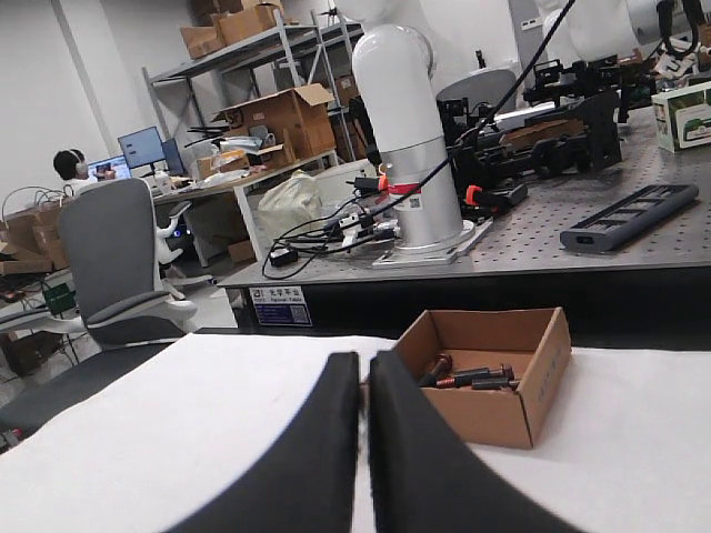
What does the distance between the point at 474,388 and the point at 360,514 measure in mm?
148

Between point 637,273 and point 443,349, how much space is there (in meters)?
0.21

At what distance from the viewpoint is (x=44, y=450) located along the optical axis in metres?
0.63

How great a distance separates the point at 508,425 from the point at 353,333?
35.3 centimetres

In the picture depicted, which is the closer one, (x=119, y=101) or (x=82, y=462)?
(x=82, y=462)

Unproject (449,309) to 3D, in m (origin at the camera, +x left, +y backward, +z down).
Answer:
(-0.109, -0.673, 0.084)

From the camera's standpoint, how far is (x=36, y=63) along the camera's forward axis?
12.464 feet

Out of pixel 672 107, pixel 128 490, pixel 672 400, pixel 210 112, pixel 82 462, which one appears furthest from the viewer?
pixel 210 112

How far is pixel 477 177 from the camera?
976mm

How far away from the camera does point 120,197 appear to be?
1.75 meters

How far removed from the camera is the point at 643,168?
87.3 cm

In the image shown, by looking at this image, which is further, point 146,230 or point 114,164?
point 114,164

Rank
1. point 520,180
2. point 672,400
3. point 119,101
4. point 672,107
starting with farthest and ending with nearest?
point 119,101 → point 520,180 → point 672,107 → point 672,400

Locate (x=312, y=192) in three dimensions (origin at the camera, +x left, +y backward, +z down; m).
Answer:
(0.338, -3.807, -0.339)

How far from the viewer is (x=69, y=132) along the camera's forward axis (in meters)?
3.95

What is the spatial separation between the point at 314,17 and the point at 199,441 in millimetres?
3894

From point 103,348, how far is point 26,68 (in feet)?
9.38

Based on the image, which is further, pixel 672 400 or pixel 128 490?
pixel 128 490

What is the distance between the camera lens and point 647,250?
0.56m

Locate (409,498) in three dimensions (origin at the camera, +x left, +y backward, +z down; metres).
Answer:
(-0.006, -0.067, 0.031)

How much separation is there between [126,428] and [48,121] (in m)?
3.88

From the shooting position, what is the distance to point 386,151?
2.349 feet

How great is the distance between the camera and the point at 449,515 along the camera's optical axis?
0.205 feet
